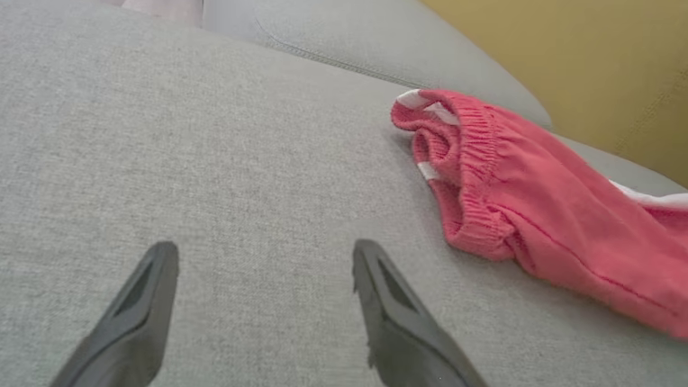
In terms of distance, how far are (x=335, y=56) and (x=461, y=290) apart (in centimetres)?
48.1

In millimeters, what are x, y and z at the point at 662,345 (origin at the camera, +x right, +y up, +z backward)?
(168, -81, -256)

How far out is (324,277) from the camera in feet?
0.60

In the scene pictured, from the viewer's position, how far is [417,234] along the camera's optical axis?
9.20 inches

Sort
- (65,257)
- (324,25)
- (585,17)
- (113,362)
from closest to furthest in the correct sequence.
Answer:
(113,362) → (65,257) → (324,25) → (585,17)

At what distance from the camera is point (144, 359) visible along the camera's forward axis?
0.238 feet

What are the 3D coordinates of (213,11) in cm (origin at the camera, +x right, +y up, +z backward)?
(-27.5, 38.9, -92.3)

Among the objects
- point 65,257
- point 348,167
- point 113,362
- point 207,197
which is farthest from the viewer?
point 348,167

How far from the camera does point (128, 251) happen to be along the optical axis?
5.92 inches

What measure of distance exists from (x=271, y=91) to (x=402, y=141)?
9.6 cm

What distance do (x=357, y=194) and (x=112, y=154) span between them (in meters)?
0.12

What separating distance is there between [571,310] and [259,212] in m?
0.17

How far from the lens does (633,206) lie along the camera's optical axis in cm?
26.5

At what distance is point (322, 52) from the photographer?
0.62 m

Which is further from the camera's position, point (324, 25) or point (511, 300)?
point (324, 25)

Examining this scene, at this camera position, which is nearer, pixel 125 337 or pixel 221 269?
pixel 125 337

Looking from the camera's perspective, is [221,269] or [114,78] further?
[114,78]

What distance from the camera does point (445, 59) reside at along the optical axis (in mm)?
755

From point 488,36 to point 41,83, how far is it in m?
1.06

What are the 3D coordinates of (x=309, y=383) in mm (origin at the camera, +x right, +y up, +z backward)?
(-11, -65, -147)

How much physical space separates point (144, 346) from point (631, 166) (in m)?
0.63

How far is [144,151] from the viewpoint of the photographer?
7.67 inches

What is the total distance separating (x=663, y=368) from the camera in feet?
0.79
